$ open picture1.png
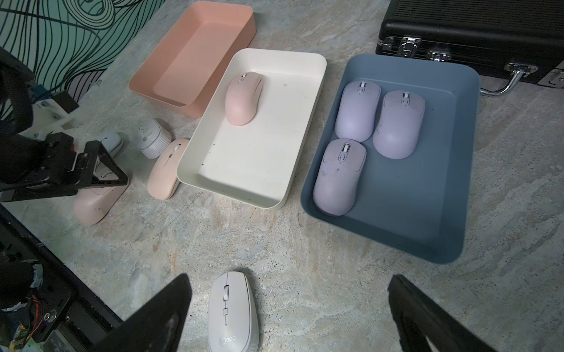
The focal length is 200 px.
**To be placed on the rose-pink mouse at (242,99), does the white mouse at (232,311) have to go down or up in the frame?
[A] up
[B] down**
[A]

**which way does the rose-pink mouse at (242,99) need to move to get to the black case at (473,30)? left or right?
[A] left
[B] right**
[B]

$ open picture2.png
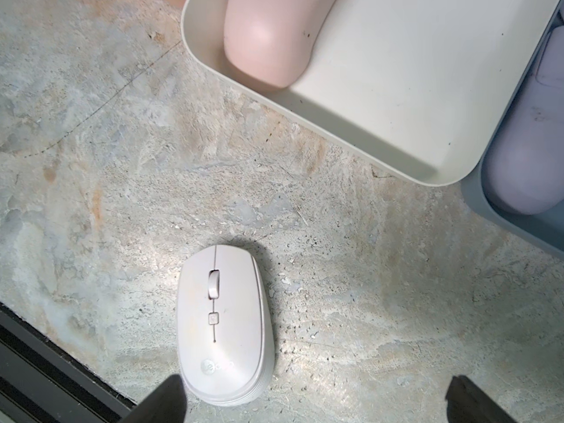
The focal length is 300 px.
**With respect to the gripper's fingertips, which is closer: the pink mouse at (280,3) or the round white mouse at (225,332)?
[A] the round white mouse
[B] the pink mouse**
[A]

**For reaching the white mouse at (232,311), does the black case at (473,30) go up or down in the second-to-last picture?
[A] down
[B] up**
[A]

